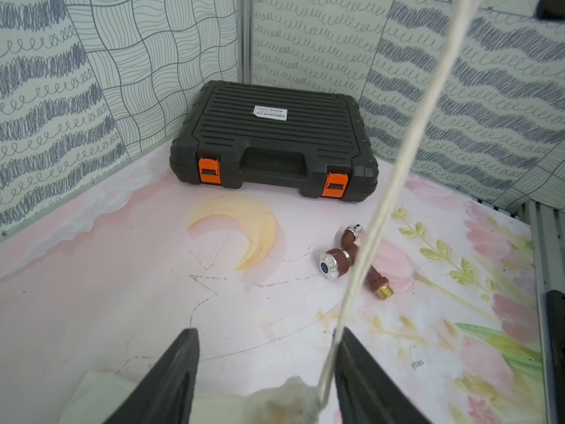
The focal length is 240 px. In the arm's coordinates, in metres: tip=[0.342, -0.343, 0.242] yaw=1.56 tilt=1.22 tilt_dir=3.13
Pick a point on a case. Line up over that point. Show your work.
Case: pixel (279, 136)
Spot straight below the gripper: (263, 407)
Error right in the picture ~ 0.028 m
Error up in the picture ~ 0.367 m
Picture right, in the arm's axes = (cos(yaw), sin(yaw)) = (cos(1.56), sin(1.56)) = (0.011, 1.000)
Picture up, in the arm's axes = (-sin(yaw), cos(yaw)) = (-1.000, 0.011)
Move = error right * picture right + error up * picture up = 0.028 * (0.011, 1.000) + 0.367 * (-1.000, 0.011) = (-0.367, 0.032) m
Target = tip + move = (0.342, -0.343) + (-0.367, 0.032) = (-0.025, -0.311) m
Length of the move = sqrt((-0.367)**2 + 0.032**2) = 0.368 m
Lined up before moving (within 0.02 m)? 0.368 >= 0.02, so no
